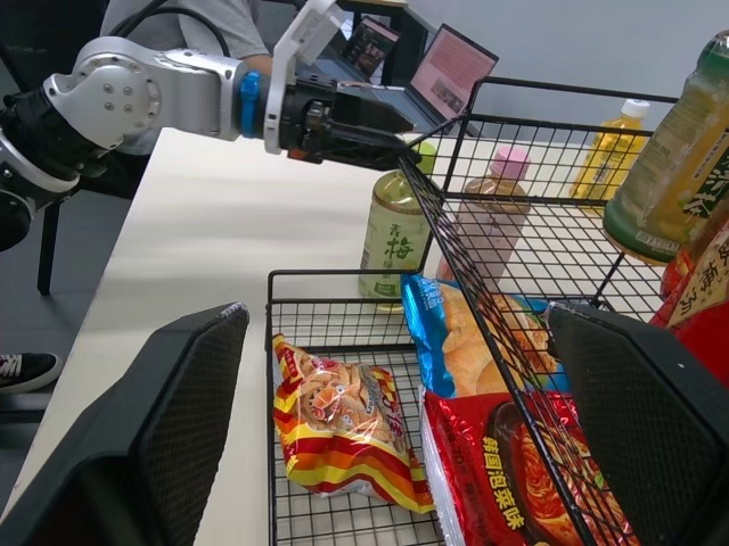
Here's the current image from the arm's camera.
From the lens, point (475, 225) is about 14.9 inches away.
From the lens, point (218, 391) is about 3.2 inches away.
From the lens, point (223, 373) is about 3.4 inches away.
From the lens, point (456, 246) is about 8.8 inches away.
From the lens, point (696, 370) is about 2.7 inches away.
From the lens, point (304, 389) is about 10.7 inches away.
